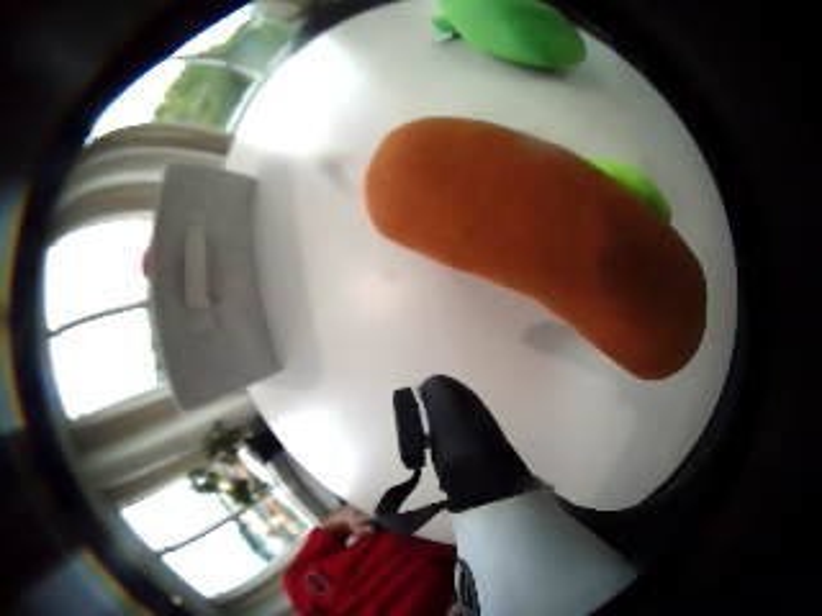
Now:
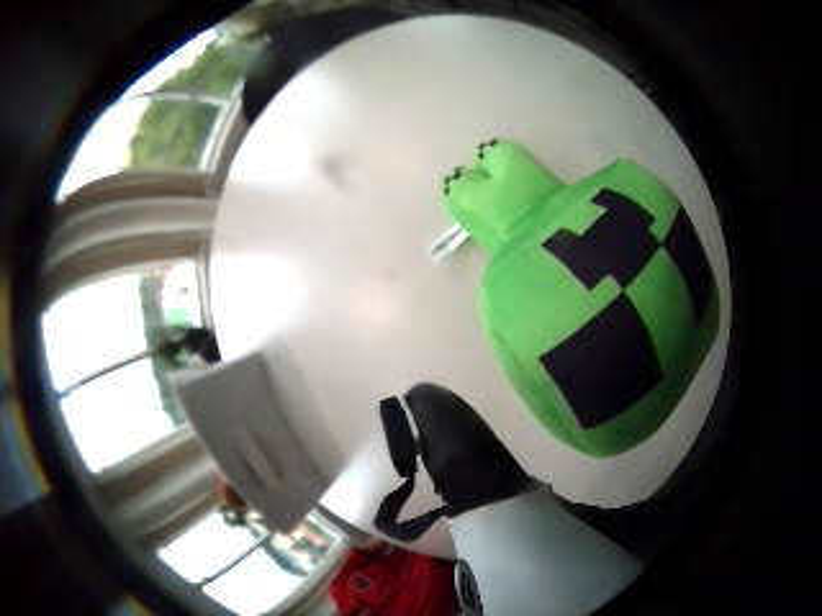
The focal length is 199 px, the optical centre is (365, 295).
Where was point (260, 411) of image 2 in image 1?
[233, 215]
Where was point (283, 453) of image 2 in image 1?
[240, 283]
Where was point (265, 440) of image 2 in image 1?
[224, 250]
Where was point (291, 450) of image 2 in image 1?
[252, 287]
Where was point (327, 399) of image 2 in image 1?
[319, 161]
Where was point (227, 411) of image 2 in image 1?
[198, 190]
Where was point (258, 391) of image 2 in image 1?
[240, 195]
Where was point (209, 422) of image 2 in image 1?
[173, 187]
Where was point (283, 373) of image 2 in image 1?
[276, 172]
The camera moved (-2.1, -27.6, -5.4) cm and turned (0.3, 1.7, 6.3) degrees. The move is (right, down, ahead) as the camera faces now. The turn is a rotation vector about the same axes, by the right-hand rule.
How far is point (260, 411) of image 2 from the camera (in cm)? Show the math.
Match in image 1: (233, 215)
Lens distortion: too large to triangulate
Depth by eye ≈ 27.1 cm
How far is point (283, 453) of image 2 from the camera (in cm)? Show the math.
Match in image 1: (240, 283)
Lens distortion: too large to triangulate
Depth by eye ≈ 27.5 cm
